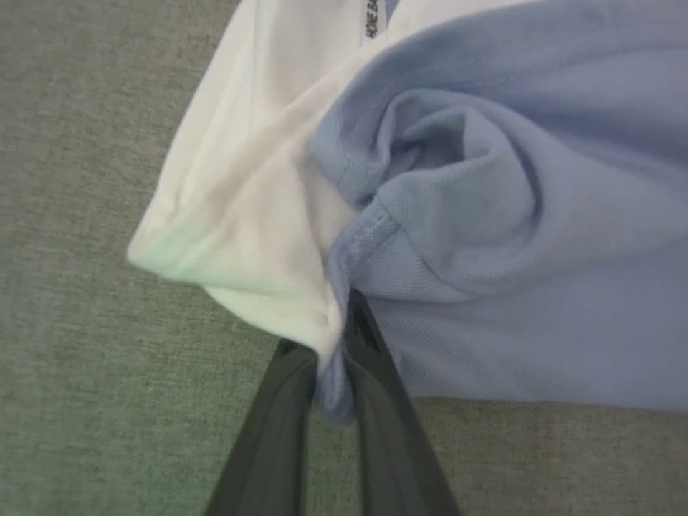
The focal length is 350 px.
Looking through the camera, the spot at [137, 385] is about 9.5 centimeters away.
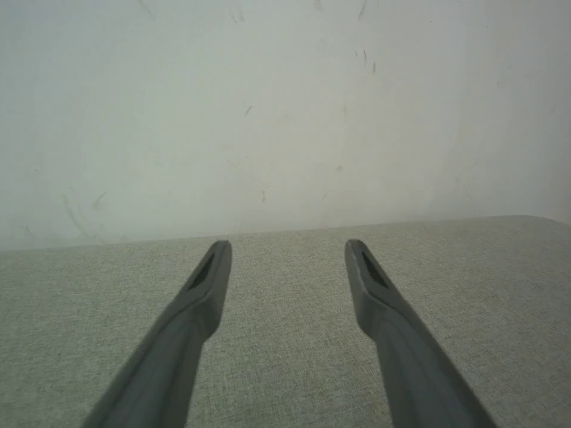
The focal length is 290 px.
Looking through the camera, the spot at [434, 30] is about 41.0 centimeters away.
